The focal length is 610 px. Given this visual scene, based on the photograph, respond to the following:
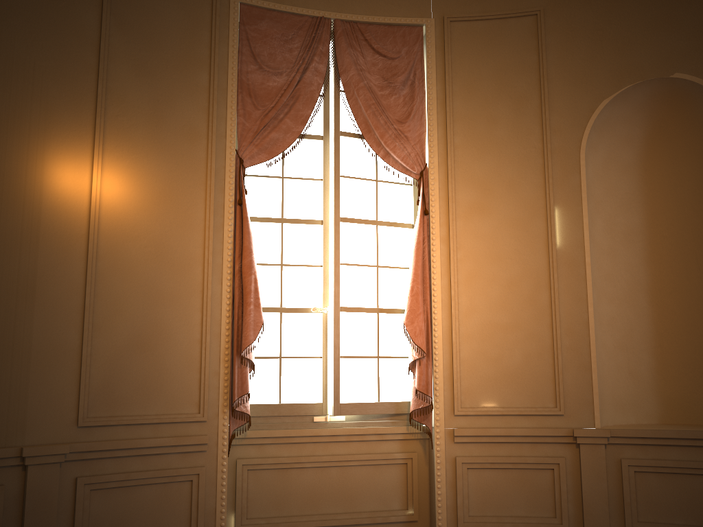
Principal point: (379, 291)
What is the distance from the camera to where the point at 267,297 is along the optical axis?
13.5 ft

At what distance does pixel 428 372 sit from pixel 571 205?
1470 mm

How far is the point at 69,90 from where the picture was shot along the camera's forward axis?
345cm

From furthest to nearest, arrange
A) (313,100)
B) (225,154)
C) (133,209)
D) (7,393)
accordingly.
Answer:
1. (313,100)
2. (225,154)
3. (133,209)
4. (7,393)

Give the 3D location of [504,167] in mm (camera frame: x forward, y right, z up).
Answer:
(4184, 857, 851)

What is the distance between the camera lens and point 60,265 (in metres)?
3.31

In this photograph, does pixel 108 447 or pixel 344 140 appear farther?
pixel 344 140

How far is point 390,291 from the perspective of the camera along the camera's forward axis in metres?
4.27

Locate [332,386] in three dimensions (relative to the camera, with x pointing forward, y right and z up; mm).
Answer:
(4017, -310, -628)

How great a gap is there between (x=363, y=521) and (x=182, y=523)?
116cm

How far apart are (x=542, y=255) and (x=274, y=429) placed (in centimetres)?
211

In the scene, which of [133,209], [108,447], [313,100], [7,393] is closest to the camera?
[7,393]

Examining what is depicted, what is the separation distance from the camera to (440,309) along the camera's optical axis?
4076mm

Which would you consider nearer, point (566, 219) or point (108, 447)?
point (108, 447)

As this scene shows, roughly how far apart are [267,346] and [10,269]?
1557 millimetres

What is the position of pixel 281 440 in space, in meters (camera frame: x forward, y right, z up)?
(3.98, -0.64, -0.98)

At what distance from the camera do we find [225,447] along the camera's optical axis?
3664mm

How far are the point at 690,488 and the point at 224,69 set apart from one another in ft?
12.8

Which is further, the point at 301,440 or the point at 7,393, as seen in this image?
the point at 301,440

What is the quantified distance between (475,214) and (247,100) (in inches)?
66.9

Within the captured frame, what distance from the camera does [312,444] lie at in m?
4.04

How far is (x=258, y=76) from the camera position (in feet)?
13.3

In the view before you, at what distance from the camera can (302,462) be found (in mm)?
3984
